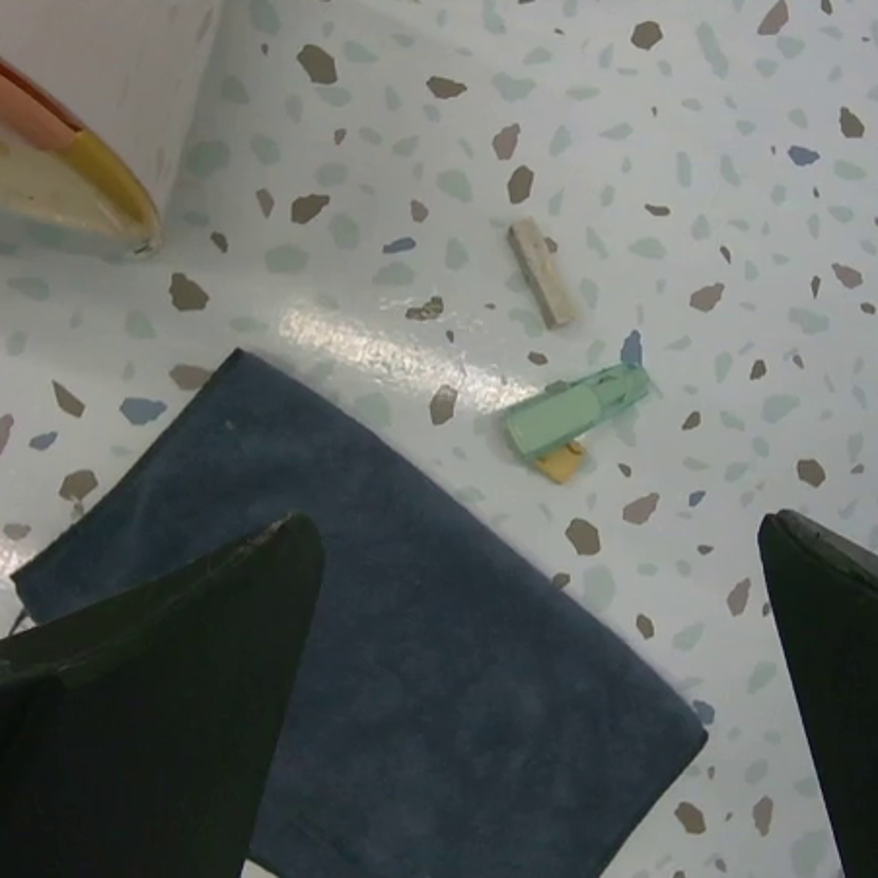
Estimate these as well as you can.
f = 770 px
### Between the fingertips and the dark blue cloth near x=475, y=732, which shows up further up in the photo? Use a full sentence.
The fingertips are further up in the photo.

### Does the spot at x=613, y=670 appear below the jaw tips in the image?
Yes.

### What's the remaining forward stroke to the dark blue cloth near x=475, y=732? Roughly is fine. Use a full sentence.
To be level with the dark blue cloth near x=475, y=732, the gripper must still advance 4cm.

